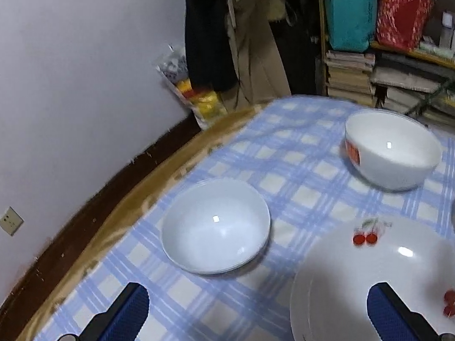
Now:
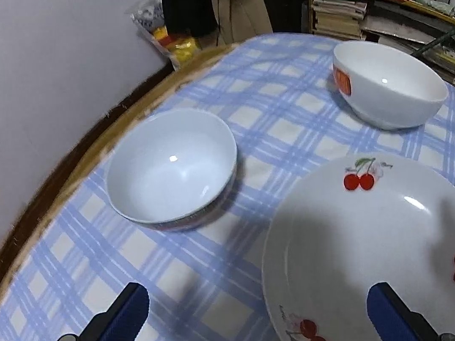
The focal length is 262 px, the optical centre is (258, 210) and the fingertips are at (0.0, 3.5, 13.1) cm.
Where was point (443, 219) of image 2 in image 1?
[435, 265]
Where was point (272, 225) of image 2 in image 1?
[297, 276]
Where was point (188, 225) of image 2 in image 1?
[229, 275]
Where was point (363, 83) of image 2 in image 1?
[369, 155]
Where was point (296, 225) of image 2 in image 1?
[316, 274]
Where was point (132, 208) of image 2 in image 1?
[180, 258]
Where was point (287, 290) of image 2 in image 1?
[308, 324]
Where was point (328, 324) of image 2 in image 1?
out of view
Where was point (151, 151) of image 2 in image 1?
[196, 212]
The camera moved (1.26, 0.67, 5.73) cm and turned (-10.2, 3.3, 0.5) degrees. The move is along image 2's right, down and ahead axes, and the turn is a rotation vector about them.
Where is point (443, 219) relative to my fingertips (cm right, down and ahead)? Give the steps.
Same point in image 1: (435, 265)
Lens distortion: too large to triangulate
Estimated depth ≈ 18.9 cm
Right of the camera ≈ 16.4 cm
Down from the camera ≈ 0.8 cm
Offset = (right, down, depth) − fingertips = (16.4, 0.8, 18.9) − (0.0, 3.5, 13.1) = (16.4, -2.7, 5.8) cm
Would closing now pinch that exact spot? no
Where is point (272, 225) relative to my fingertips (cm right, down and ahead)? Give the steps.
Same point in image 1: (297, 276)
Lens distortion: small
Corrected for the turn = (297, 276) rotated by (10.2, -3.3, -0.5) degrees = (281, 227)
Parallax in x = 281 − 272 = 9 px, too small to triangulate
Estimated depth ≈ 18.1 cm
Right of the camera = (x − centre x) × depth / focal length = (272 − 258) × 18.1 / 262 = 1.0 cm
Down from the camera = (y − centre y) × depth / focal length = (225 − 210) × 18.1 / 262 = 1.0 cm
Offset = (right, down, depth) − fingertips = (1.0, 1.0, 18.1) − (0.0, 3.5, 13.1) = (1.0, -2.5, 5.0) cm
Would closing now pinch that exact spot? no
